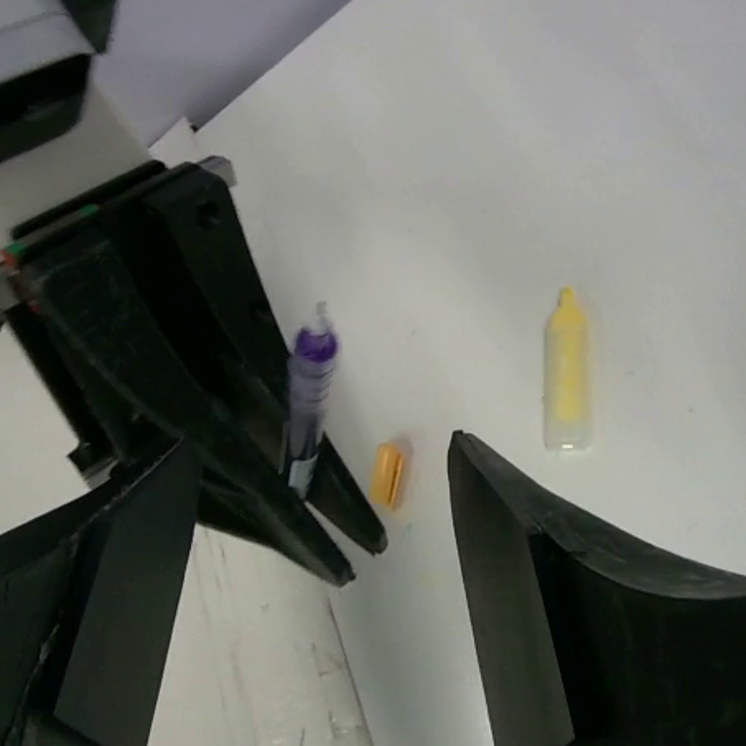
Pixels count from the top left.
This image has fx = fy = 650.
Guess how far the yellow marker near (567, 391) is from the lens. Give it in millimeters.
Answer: Approximately 386 mm.
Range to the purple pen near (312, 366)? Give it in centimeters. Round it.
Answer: 14 cm or so.
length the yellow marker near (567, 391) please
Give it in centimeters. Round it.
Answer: Maybe 10 cm.
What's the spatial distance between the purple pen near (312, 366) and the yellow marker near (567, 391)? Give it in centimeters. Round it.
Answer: They're about 29 cm apart.
